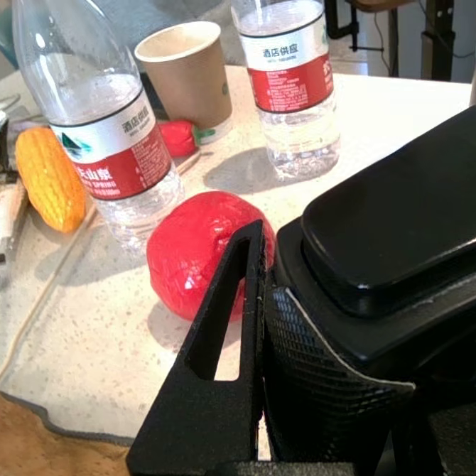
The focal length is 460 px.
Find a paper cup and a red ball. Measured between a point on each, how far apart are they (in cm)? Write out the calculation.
Paper cup: pixel (180, 54), depth ≈ 40.1 cm
Red ball: pixel (189, 239), depth ≈ 25.9 cm
Offset in the image plane ≈ 17.2 cm
Depth offset = 40.1 - 25.9 = 14.2 cm
Straight-line distance = √(offset in the image plane² + depth offset²) = √(17.2² + 14.2²) = 22.3 cm
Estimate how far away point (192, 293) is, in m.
0.26
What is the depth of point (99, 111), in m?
0.27
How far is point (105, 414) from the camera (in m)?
0.27
